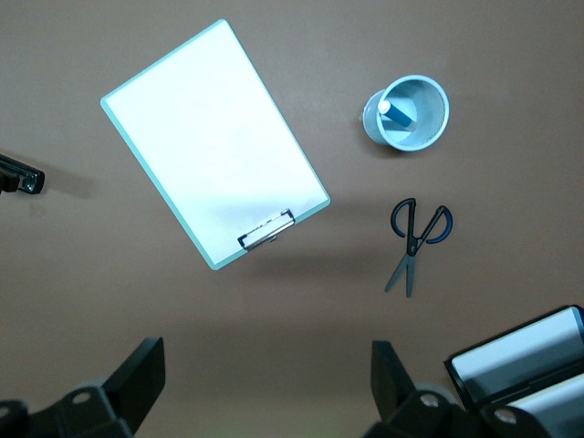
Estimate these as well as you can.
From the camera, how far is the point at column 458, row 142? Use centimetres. 53.4
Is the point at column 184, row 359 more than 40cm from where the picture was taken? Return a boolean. True
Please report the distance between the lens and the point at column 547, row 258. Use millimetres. 572
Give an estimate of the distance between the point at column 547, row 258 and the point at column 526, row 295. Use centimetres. 6.9
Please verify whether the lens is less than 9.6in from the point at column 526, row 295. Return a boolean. False
